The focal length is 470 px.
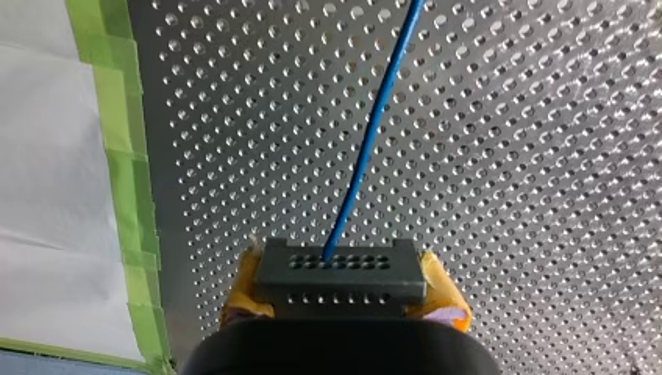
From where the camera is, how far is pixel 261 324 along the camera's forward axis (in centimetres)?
8.1

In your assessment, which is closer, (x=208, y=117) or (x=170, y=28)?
(x=170, y=28)

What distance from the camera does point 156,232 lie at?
49.3 cm

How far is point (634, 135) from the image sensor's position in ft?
1.21

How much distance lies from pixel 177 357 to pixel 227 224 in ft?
0.85

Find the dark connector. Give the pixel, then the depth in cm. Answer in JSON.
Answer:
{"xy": [339, 271], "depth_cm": 11.7}

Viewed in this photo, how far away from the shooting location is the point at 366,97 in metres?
0.38

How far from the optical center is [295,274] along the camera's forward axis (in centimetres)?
11.6

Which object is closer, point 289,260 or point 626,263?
point 289,260

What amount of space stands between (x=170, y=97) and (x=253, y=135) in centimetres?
7.5

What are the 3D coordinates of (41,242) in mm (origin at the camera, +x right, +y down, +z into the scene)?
(-332, 48, 538)

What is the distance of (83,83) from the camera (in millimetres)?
401

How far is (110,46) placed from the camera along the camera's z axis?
1.240ft

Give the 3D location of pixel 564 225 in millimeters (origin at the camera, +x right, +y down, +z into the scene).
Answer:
(209, 23, 427)

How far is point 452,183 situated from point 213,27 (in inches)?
9.25

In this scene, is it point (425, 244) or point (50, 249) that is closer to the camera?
point (425, 244)

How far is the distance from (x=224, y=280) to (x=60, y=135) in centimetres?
21.8

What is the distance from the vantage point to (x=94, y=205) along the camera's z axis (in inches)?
19.15

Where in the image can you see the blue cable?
[366, 147]
